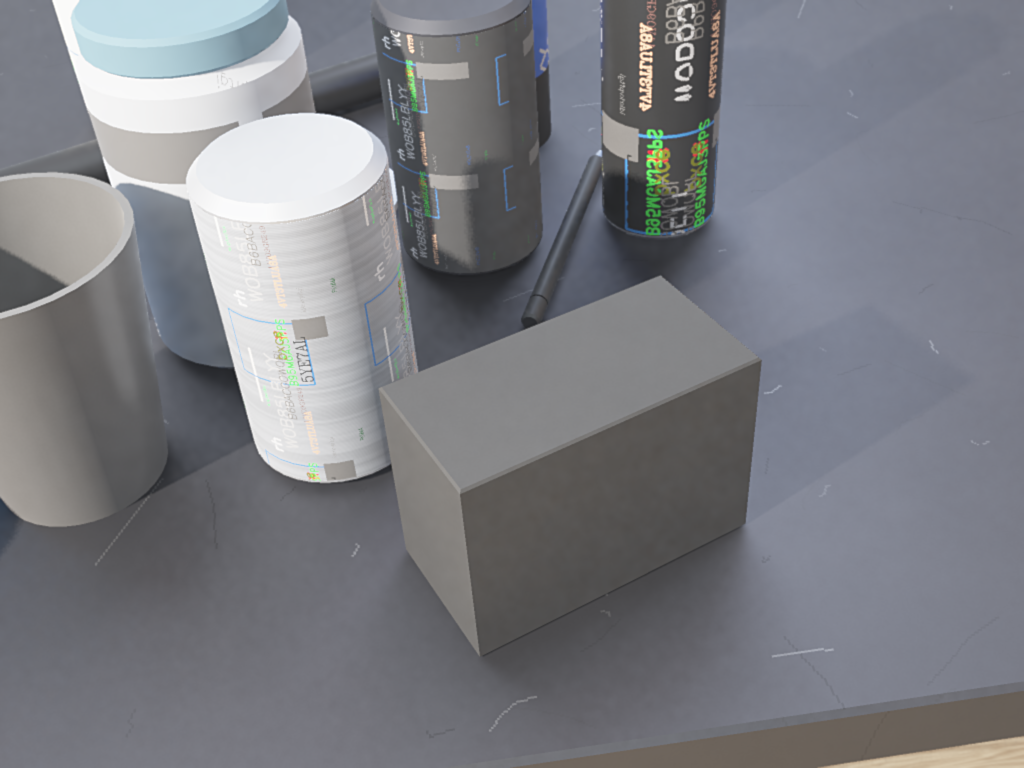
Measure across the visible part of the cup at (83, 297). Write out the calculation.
Real size ≈ 12.5 cm
Opposite edges: (83, 523), (84, 176)
Size in pixels = √((84 - 83)² + (523 - 176)²) = 347 px
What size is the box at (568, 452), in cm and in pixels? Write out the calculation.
Real size ≈ 13.2 cm
Opposite edges: (404, 535), (758, 357)
Size in pixels = √((758 - 404)² + (535 - 357)²) = 396 px
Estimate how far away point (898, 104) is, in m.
0.644
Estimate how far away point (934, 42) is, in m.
0.697
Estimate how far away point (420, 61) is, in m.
0.476
